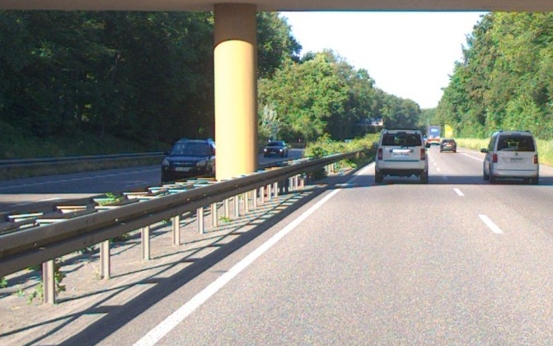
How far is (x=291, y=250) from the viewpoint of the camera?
49.9 feet

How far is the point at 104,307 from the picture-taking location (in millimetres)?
10343

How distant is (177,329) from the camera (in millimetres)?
9073

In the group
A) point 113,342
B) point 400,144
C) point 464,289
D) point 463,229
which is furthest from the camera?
point 400,144

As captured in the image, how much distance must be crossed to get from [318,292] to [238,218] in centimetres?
1071

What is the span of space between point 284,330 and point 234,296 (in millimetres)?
1813

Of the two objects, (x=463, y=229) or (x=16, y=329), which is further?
(x=463, y=229)

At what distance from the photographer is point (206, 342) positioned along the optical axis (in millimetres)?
8414

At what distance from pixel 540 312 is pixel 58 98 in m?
59.1

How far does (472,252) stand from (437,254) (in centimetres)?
60

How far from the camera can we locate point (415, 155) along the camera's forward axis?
1438 inches

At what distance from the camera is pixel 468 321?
30.3 feet

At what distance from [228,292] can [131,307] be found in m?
1.14

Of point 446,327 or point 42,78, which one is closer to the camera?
point 446,327

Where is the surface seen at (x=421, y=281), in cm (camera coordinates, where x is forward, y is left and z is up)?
(1180, -155, -111)

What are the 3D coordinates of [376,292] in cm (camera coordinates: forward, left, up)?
(1111, -100, -113)

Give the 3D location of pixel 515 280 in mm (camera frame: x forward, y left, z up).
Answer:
(11914, -2591, -1123)

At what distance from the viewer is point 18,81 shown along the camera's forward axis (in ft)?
202

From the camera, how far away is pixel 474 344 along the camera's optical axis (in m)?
8.32

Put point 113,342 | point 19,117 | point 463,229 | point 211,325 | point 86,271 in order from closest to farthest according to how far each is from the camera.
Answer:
point 113,342 → point 211,325 → point 86,271 → point 463,229 → point 19,117

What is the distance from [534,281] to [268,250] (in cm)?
443

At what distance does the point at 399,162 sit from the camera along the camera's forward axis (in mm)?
36502

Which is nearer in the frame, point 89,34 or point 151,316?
point 151,316
